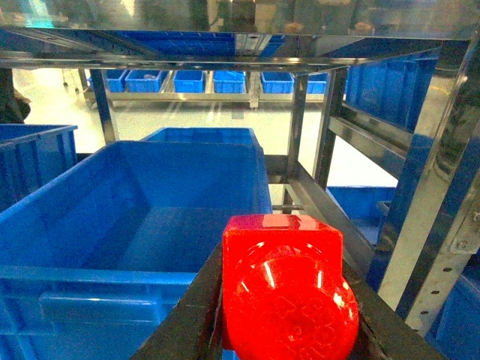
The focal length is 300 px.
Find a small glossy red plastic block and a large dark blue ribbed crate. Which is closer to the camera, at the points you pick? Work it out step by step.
Small glossy red plastic block: pixel (290, 307), depth ≈ 6.2 cm
Large dark blue ribbed crate: pixel (103, 247), depth ≈ 57.7 cm
Comparison: 6.2 < 57.7
Closer: small glossy red plastic block
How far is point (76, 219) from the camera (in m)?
0.486
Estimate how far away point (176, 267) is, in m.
0.540
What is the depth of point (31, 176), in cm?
85.5
